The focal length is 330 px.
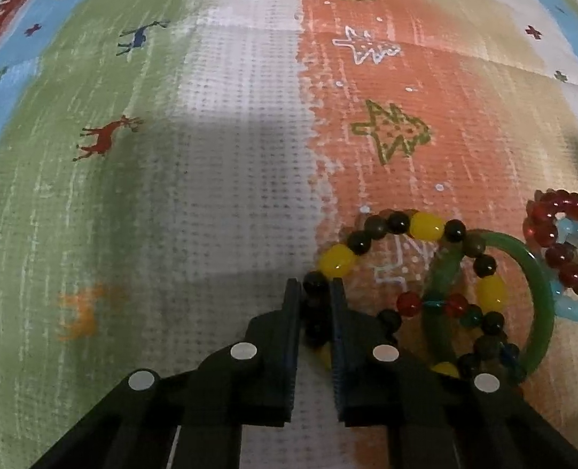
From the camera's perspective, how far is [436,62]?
17.4 centimetres

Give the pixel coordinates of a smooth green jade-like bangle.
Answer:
[540,286]

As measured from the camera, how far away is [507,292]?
12.6cm

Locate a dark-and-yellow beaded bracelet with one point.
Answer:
[415, 233]

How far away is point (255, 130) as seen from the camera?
0.144 m

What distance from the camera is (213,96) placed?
5.90 inches

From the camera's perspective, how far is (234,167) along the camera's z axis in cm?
13.7

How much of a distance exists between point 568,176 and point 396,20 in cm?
16.0

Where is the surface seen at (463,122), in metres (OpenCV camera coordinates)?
(0.097, -0.062, 0.157)

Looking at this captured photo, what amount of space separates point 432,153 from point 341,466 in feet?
0.476

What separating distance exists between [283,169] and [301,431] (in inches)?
4.14

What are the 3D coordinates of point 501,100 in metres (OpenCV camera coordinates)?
(0.138, -0.086, 0.168)

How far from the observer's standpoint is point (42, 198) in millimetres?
126

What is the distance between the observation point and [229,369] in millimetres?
73

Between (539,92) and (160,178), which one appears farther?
(539,92)

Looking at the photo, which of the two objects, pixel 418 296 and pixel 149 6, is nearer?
pixel 418 296

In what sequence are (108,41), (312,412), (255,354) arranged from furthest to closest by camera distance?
(108,41) > (312,412) > (255,354)

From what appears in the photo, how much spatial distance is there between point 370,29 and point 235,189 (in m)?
0.144

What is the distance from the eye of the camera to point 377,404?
6.3cm
